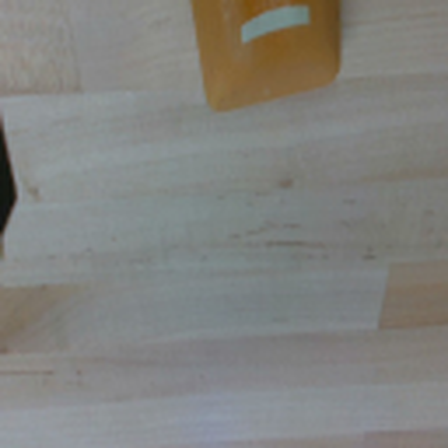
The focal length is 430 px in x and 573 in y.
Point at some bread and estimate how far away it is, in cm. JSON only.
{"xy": [267, 47], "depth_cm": 13.3}
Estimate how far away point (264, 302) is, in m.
0.217
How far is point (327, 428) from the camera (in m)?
0.265
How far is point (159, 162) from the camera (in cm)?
17.9
